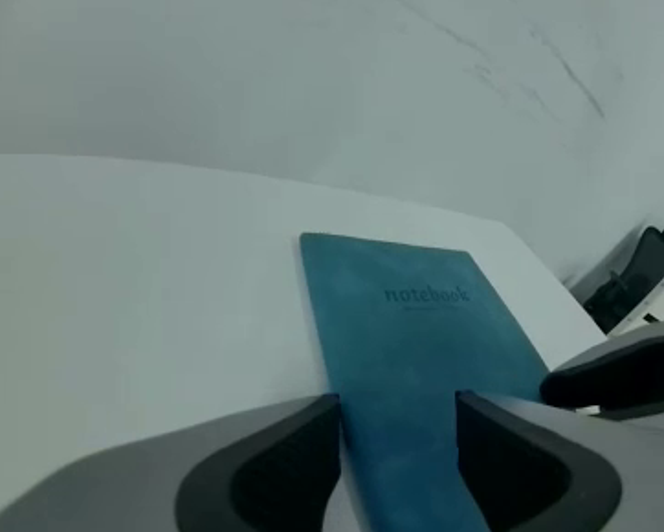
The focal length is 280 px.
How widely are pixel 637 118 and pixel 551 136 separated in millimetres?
449

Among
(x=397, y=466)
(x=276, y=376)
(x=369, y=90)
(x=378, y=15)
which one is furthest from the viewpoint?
(x=369, y=90)

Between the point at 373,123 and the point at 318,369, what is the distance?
403 millimetres

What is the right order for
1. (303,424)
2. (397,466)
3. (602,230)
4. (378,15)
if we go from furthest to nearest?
(602,230) → (378,15) → (397,466) → (303,424)

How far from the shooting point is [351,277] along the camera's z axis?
14.1cm

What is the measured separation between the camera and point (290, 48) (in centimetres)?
31.2

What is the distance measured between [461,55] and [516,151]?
277mm

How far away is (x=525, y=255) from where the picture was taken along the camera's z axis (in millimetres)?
308

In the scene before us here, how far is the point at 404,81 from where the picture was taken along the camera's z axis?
36.7 centimetres

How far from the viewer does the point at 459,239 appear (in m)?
0.270

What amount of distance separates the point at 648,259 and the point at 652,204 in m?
0.348

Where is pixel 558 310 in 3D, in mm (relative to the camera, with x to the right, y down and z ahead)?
(240, 51, 233)

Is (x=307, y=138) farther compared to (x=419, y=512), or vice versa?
(x=307, y=138)

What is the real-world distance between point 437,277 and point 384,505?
0.114 meters

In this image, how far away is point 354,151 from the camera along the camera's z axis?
0.439m

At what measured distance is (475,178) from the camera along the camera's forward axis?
0.538 m

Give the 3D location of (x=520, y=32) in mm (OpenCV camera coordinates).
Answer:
(298, -410, 314)

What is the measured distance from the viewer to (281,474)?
62 millimetres

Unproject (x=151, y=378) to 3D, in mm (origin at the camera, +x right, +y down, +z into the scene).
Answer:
(-73, 44, 102)

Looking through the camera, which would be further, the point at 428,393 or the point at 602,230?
the point at 602,230

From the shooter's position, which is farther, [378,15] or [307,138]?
[307,138]

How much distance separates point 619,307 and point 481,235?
1.617 meters

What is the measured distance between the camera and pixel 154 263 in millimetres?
140
